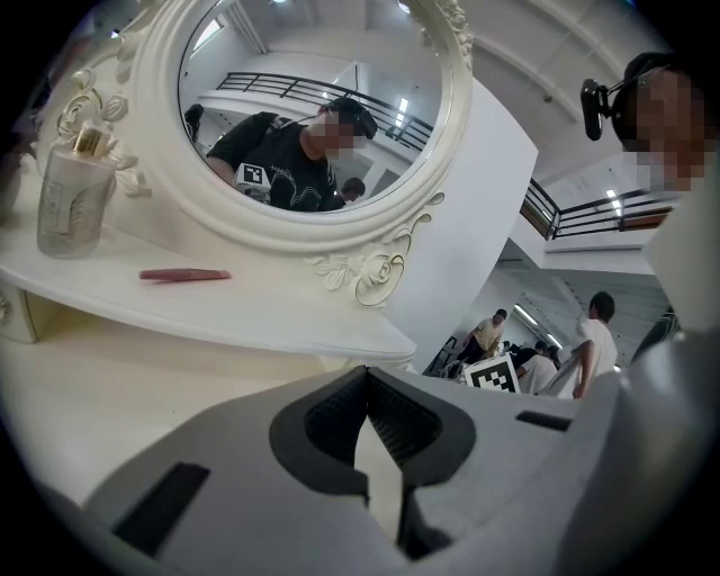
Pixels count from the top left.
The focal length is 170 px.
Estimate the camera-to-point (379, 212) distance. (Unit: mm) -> 266 mm
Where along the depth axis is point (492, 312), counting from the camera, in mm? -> 3113 mm
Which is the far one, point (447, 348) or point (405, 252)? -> point (447, 348)
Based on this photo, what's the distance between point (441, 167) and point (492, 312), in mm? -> 3947 mm
